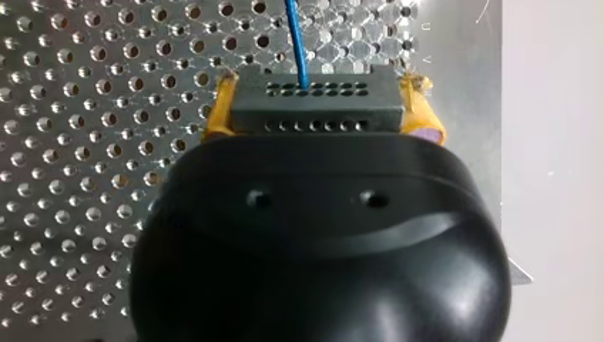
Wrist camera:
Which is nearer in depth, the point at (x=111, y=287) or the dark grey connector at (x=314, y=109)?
the dark grey connector at (x=314, y=109)
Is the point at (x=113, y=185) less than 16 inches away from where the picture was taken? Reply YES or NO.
YES
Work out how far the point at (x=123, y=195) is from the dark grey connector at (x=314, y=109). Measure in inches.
8.0 inches
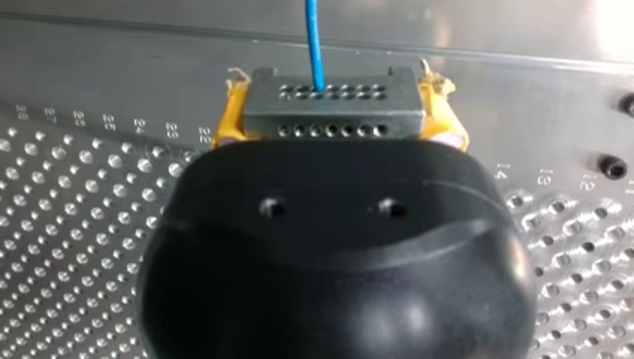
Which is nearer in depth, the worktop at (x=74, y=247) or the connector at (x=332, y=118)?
the connector
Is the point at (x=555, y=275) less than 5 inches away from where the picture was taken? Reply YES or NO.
NO
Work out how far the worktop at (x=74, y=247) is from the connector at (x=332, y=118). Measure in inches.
10.8 inches
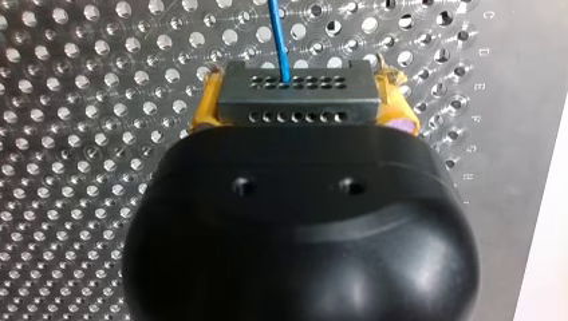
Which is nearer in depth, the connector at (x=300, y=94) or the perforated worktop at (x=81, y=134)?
the connector
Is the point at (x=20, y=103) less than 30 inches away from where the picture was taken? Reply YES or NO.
YES
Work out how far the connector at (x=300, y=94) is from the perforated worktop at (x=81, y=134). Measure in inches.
8.4 inches
